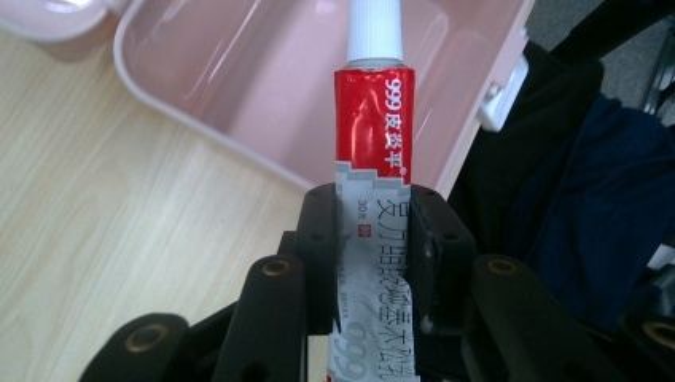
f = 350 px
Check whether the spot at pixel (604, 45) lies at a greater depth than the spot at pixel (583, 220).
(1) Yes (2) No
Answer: 1
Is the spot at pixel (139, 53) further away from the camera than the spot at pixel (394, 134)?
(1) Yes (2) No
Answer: 1
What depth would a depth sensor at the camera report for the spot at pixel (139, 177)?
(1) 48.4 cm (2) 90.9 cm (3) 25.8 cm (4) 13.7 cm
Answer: 3
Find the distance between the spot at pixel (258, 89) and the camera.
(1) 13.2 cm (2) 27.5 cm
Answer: 2
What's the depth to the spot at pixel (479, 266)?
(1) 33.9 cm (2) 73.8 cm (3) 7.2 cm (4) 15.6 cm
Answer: 3
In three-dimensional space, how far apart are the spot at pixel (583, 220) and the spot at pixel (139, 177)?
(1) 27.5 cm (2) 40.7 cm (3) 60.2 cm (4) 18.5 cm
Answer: 2
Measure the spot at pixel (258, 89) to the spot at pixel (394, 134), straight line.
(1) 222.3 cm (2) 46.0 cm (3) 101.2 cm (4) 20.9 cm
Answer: 4
